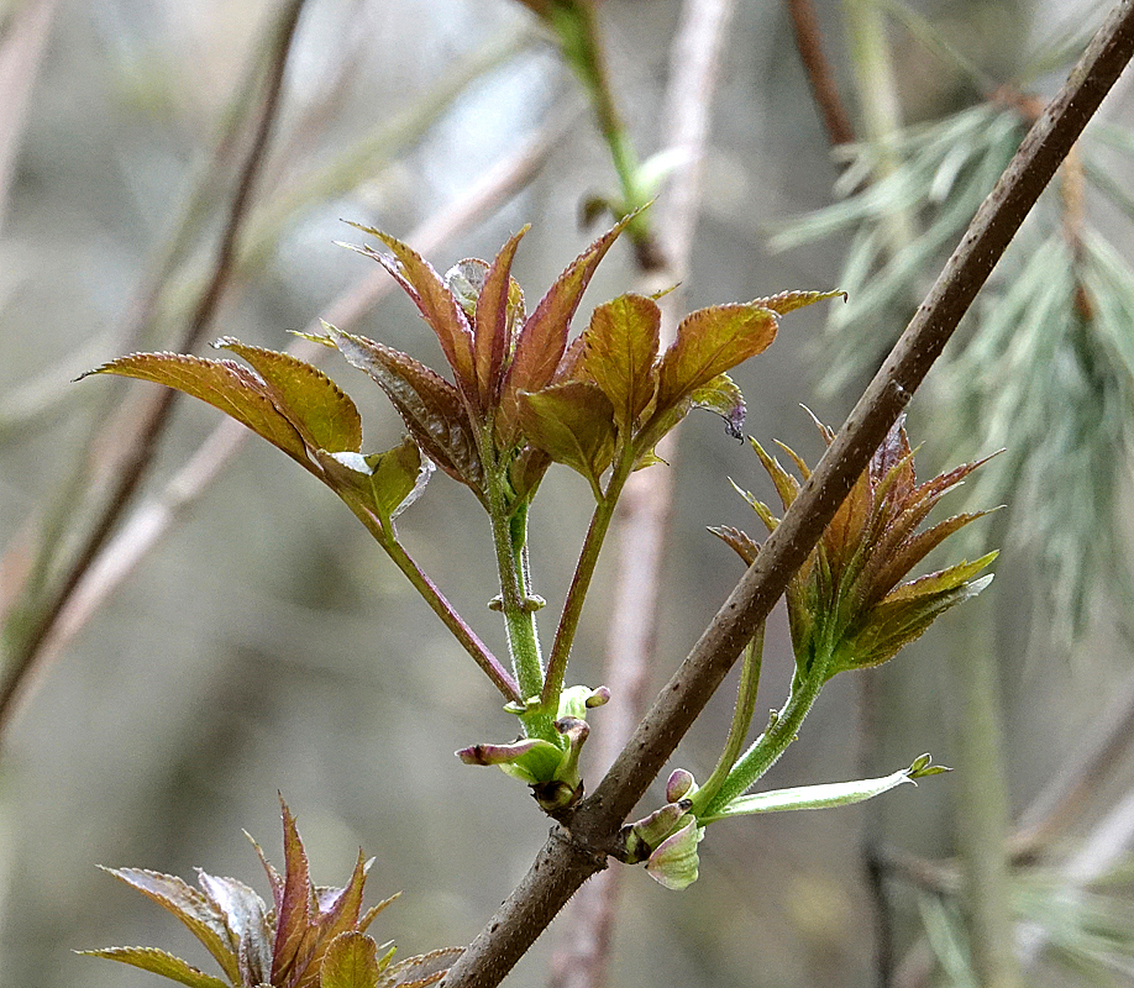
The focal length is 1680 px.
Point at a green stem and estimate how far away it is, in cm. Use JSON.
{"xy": [584, 581], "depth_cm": 20.0}
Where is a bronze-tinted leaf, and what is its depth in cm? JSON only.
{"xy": [549, 334], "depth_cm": 20.1}
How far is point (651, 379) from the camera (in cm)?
19.8
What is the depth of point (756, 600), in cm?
18.8
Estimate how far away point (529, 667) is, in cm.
20.6
